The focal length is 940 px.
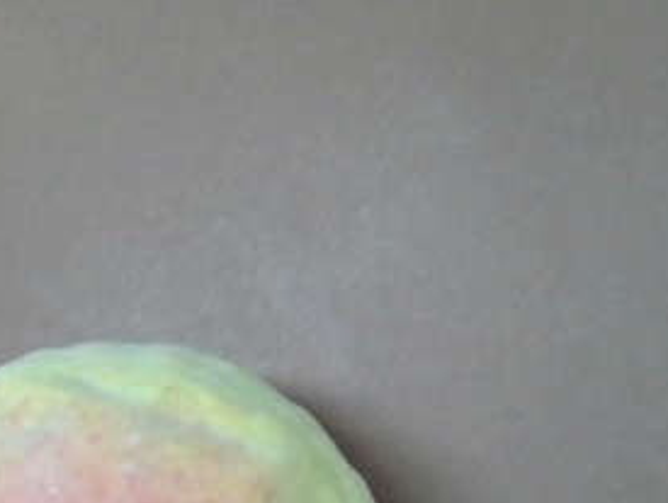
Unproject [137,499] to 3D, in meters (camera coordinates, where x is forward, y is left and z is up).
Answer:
(0.109, 0.024, -0.030)

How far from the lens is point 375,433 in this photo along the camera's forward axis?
170mm

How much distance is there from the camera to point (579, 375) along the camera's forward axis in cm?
16.7

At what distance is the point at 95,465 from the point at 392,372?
7.3cm

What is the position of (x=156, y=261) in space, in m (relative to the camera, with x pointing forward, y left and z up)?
(0.185, 0.035, -0.002)

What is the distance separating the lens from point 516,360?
0.169m

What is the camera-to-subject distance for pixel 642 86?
6.93 inches

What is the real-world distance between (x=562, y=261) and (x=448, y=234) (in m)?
0.020

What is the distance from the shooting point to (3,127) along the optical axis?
19.7 centimetres

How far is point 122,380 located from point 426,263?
7.1 cm

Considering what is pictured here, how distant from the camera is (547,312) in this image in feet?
0.558

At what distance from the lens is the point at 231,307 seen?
180 millimetres

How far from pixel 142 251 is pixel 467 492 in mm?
77

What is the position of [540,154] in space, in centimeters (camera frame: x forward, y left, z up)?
(17.6, -3.6, 1.7)

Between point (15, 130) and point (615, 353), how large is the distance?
127 mm

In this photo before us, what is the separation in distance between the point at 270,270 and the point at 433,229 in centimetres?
3.1

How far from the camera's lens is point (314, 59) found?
18.8 cm

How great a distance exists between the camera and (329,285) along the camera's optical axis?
0.178m
